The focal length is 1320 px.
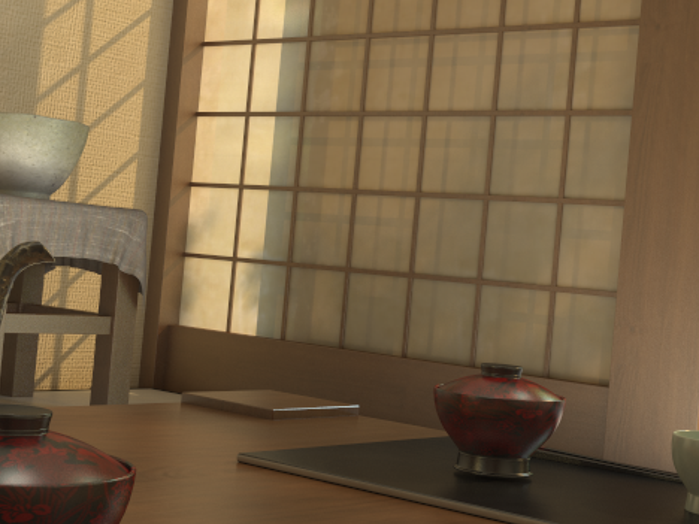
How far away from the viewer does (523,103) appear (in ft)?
12.6

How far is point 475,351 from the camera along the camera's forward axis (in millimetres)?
3887

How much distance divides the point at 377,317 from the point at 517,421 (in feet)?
10.4

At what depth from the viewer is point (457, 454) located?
3.59 feet

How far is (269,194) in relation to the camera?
447cm

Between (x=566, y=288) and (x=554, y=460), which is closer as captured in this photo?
(x=554, y=460)

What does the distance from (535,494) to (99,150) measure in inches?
147

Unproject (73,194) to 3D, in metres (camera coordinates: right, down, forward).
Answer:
(-0.91, -0.22, 4.42)

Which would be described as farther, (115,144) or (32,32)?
(115,144)

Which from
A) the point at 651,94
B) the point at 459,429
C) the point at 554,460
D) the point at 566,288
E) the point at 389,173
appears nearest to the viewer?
the point at 459,429

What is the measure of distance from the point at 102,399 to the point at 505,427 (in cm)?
294

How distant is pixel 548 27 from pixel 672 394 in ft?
3.68

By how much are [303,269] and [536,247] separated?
895mm

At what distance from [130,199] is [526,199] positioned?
59.3 inches

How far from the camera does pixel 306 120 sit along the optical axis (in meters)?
4.37

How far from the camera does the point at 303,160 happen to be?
14.4ft

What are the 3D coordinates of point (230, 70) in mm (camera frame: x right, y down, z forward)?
(-412, -666, 4622)

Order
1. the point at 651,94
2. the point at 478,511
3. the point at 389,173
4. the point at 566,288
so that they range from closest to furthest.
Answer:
the point at 478,511
the point at 651,94
the point at 566,288
the point at 389,173

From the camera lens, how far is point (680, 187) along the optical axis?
3.39m

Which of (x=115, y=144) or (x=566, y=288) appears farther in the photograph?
(x=115, y=144)

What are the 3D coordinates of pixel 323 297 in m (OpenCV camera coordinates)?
(-0.08, 0.12, 4.28)

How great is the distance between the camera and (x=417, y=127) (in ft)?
13.4

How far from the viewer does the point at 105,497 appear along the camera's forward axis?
1.63 ft
